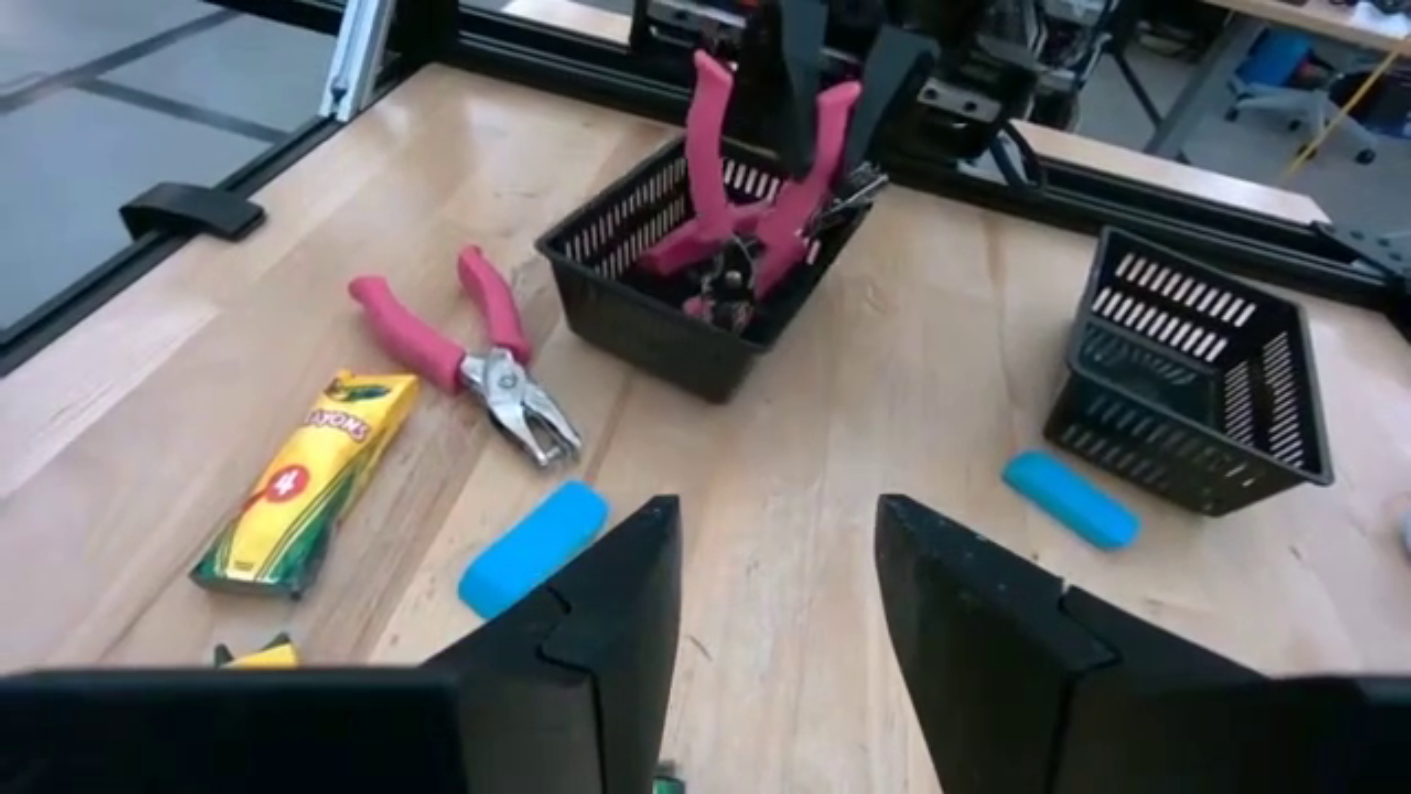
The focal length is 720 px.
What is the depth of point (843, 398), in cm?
35.4
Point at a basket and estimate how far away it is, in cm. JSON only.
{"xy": [1207, 398], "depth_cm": 40.6}
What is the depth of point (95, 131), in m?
1.505
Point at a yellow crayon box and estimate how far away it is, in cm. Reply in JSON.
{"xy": [261, 559], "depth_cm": 22.6}
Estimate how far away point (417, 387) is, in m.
0.309
